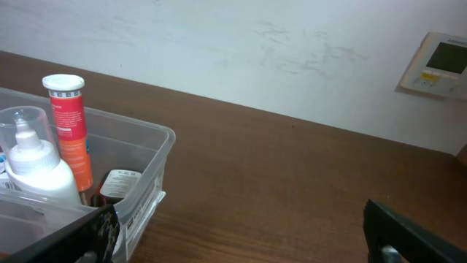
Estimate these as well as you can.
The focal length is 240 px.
The distance separating the white label near (122, 179) from the fingertips is 20.9 centimeters.
Laterally, the white Calamine lotion bottle lies away from the gripper tips by 14.2 centimeters to the left.
